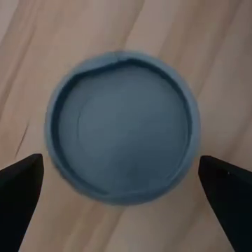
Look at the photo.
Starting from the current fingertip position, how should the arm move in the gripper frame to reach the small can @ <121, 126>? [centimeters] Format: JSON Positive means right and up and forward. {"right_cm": -0.3, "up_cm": 2.3, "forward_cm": -0.4}
